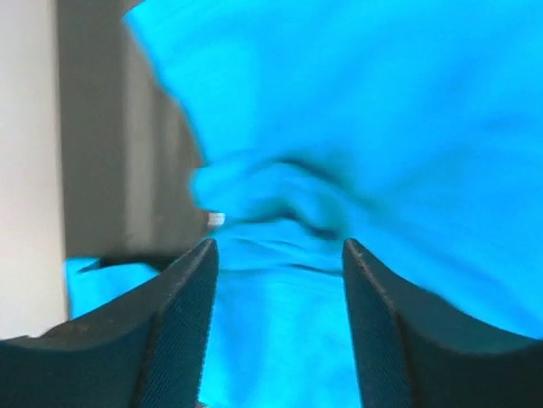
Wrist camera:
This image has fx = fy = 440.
What's the range from the camera to pixel (190, 283)?
A) 7.4 cm
B) 11.1 cm
C) 25.0 cm
D) 16.6 cm
=> B)
Between pixel (356, 74) and pixel (526, 89), what's closest to the camera?
A) pixel (526, 89)
B) pixel (356, 74)
=> A)
Quick one: depth of pixel (207, 154)?
A) 25.6 cm
B) 9.0 cm
C) 15.2 cm
=> A)
Range to pixel (515, 77)?
A) 26.2 cm
B) 18.6 cm
=> B)
How far does pixel (356, 74) sit from pixel (526, 89)?
A) 5.3 cm
B) 3.7 cm
C) 2.6 cm
D) 7.5 cm
=> D)
camera-to-pixel (18, 107) minus camera-to-pixel (525, 73)?
A) 23.6 cm
B) 7.0 cm
C) 12.8 cm
=> C)
Please give distance of pixel (190, 283) from pixel (515, 77).
A) 9.3 cm
B) 29.0 cm
C) 51.0 cm
D) 16.4 cm
=> D)
